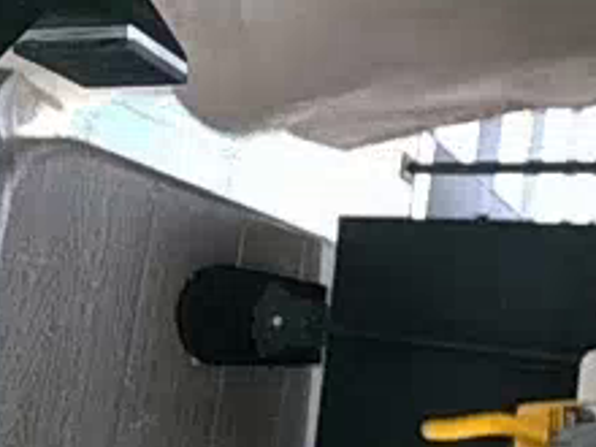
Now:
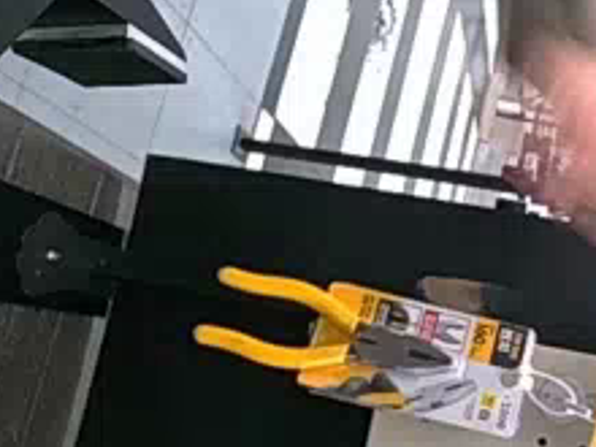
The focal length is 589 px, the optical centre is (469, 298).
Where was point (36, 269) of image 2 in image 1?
[266, 335]
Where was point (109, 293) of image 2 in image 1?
[322, 344]
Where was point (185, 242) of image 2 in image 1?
[379, 292]
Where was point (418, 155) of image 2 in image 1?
[574, 141]
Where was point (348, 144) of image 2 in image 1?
[504, 147]
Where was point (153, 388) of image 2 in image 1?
[367, 428]
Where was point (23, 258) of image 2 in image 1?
[256, 328]
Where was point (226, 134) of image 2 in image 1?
[394, 166]
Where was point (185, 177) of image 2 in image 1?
[374, 235]
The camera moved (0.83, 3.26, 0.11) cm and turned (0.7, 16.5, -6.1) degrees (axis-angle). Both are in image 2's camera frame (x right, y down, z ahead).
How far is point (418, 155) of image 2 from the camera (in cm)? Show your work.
In image 1: (574, 141)
Lens distortion: small
Corrected for the turn = (574, 141) rotated by (-0.7, -16.5, 6.1) degrees = (419, 154)
Disparity in x = 419 - 418 = 1 px, too small to triangulate
Depth ≈ 387.9 cm
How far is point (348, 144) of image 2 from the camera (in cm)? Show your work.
In image 1: (504, 147)
Lens distortion: small
Corrected for the turn = (504, 147) rotated by (-0.7, -16.5, 6.1) degrees = (348, 147)
Disparity in y = 147 - 144 = 3 px, too small to triangulate
Depth ≈ 279.3 cm
